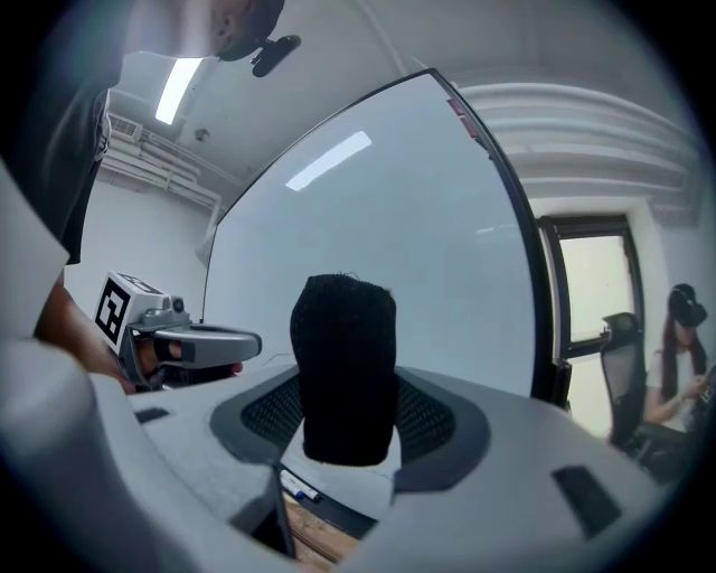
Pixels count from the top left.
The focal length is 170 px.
Prompt: need distance the surface at x=436, y=160 to the surface at x=200, y=280
Use inches.
Response: 126.1

Prompt: ok so the surface at x=302, y=165 and the surface at x=332, y=254, which one is further away from the camera in this shot
Response: surface at x=302, y=165

Prompt: For this image, determine the depth of the surface at x=436, y=160. Use inches.
Response: 7.8

Prompt: Work out how far the surface at x=200, y=242 is from the camera's viewpoint. Use inches.
Response: 84.1

Prompt: What's the camera's distance to the surface at x=245, y=204 in inches?
Response: 24.1

Prompt: Estimate depth: the surface at x=252, y=319. Use inches.
Response: 16.2

Prompt: For the log: distance between the surface at x=332, y=254 and the surface at x=252, y=319 in inches?
Response: 12.1

Prompt: How far does the surface at x=200, y=280 lie from the point of view of this shot in inches?
Response: 84.3

